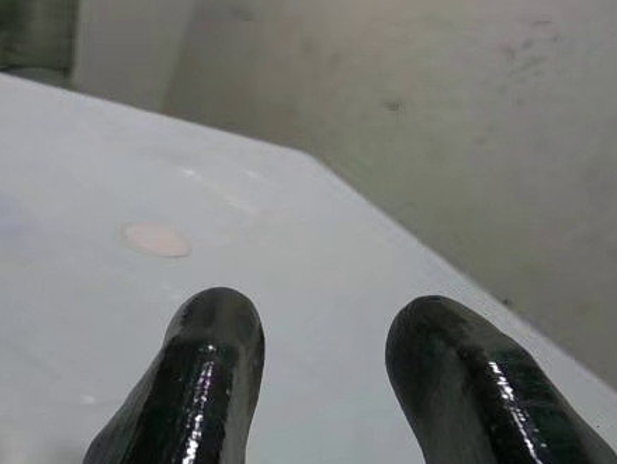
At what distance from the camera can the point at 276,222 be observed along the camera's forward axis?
55.6 cm

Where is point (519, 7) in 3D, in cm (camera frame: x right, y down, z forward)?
(32.7, -34.7, 92.3)

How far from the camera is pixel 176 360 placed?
0.070 metres

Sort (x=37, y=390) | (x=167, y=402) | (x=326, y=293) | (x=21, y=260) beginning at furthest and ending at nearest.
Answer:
(x=326, y=293) > (x=21, y=260) > (x=37, y=390) > (x=167, y=402)

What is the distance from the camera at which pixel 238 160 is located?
737 millimetres

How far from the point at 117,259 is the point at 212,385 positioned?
0.310 m

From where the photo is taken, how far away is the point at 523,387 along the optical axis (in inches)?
2.73

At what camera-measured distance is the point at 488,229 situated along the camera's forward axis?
0.898 metres

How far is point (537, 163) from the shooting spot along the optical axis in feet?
2.850

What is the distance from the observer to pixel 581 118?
848 millimetres

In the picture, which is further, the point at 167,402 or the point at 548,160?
the point at 548,160

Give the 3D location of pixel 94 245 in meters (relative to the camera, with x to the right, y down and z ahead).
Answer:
(-0.136, 0.009, 0.363)

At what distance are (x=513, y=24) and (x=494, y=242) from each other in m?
0.343

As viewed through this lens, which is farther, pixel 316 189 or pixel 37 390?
pixel 316 189

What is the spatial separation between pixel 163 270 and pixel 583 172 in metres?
0.687

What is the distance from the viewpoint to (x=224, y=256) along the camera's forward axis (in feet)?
1.409

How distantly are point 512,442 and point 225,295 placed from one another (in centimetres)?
4.9

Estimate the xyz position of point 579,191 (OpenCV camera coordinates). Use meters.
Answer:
(0.389, -0.056, 0.838)

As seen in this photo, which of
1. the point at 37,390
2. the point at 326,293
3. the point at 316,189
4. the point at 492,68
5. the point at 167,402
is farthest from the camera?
the point at 492,68

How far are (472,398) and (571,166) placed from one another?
0.863 metres

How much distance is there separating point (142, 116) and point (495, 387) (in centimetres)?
72.9

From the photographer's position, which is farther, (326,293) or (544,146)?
(544,146)

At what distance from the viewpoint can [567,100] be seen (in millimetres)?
860
